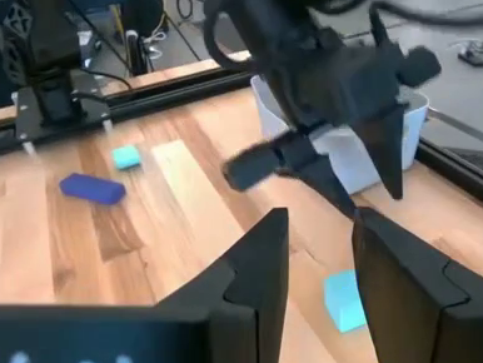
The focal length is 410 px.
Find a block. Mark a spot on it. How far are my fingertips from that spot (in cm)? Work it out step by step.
Where the fingertips would meet: pixel (324, 226), depth ≈ 10.9 cm
Block: pixel (342, 293), depth ≈ 29.8 cm
Forward = object depth - fingertip depth = 29.8 - 10.9 = 18.9 cm
Right of the fingertips ≈ 3.1 cm
Down from the fingertips ≈ 8.1 cm
Total distance = √(forward² + right² + down²) = √(18.9² + 3.1² + 8.1²) = 20.8 cm
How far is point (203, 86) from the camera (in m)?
0.674
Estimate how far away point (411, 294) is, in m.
0.068
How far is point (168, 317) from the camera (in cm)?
3.6
